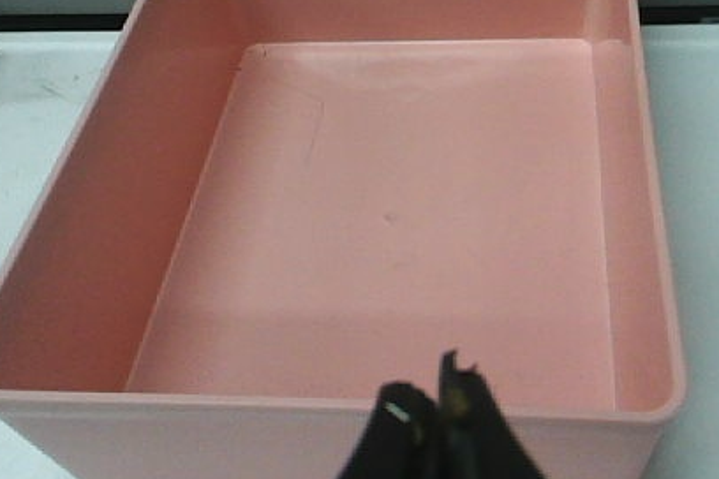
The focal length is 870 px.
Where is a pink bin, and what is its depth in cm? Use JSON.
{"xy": [360, 157], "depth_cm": 47.8}
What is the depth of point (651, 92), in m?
0.498
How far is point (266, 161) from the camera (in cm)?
48.2
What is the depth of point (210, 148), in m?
0.492
